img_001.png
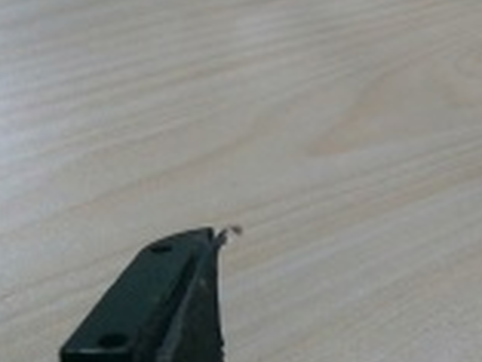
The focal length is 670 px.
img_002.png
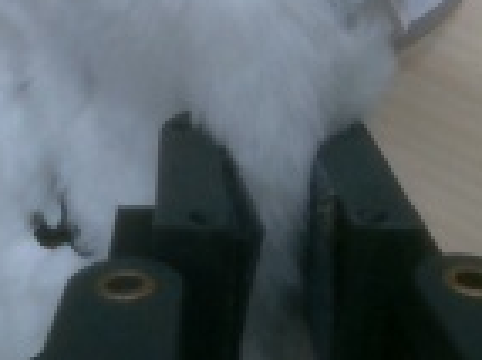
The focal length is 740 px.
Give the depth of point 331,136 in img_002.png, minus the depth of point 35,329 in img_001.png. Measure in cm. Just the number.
-5.6
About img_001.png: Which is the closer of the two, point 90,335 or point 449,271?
point 90,335
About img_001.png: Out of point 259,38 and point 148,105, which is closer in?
point 148,105
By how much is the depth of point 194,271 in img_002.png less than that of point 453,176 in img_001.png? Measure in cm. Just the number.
11.4
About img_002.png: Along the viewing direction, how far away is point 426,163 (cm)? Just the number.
28.0
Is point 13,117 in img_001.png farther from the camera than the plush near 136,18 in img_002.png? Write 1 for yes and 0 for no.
1
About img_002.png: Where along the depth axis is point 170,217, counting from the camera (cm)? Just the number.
7.8
